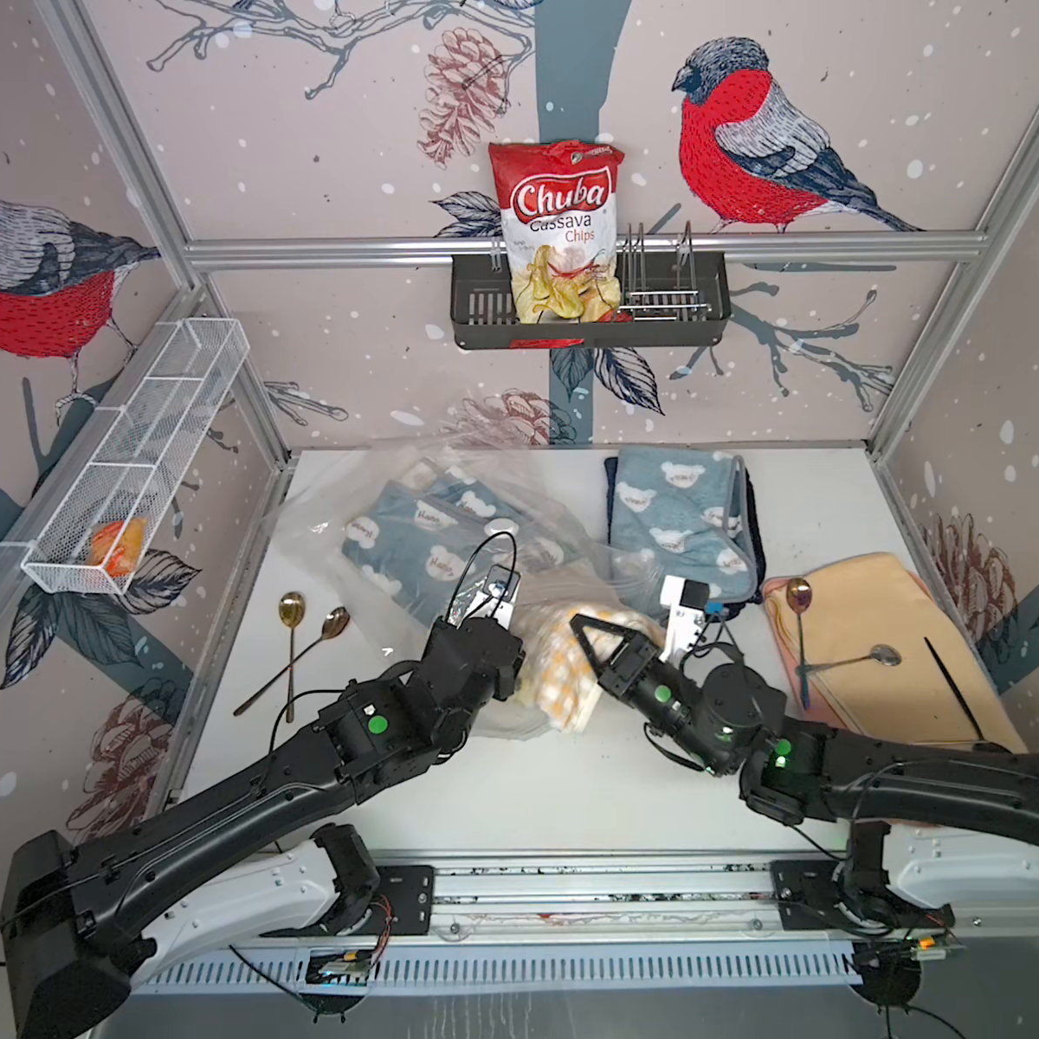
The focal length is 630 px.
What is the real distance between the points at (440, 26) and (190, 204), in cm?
43.9
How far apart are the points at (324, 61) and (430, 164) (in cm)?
17.0
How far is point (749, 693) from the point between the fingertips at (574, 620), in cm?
21.0
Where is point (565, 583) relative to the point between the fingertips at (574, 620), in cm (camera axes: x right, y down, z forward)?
-0.2, -0.6, 26.1
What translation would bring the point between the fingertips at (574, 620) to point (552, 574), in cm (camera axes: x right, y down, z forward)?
-2.1, -1.8, 26.9
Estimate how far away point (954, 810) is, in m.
0.48
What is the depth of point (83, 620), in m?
0.77
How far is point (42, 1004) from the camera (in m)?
0.38
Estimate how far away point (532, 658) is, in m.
0.69
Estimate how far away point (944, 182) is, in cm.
91.4
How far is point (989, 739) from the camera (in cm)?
85.8
